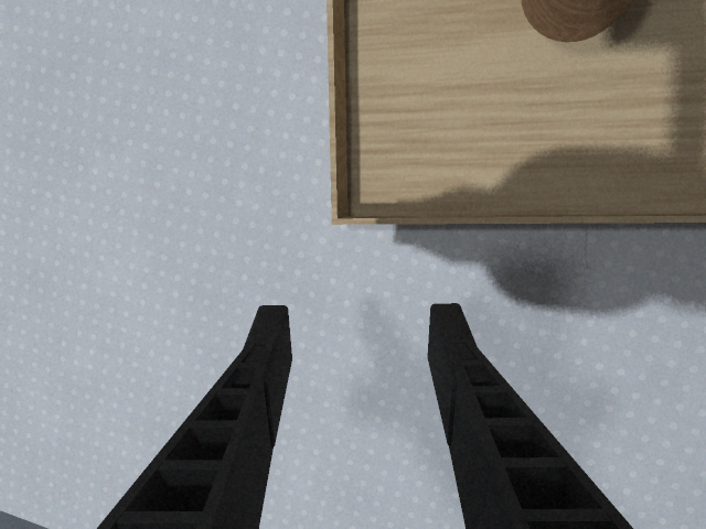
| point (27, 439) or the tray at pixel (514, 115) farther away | Point (27, 439). |
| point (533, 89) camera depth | 21.5 cm. |
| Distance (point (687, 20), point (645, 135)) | 4.9 cm. |
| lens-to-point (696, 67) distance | 20.1 cm. |
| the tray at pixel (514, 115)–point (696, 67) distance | 7.6 cm. |
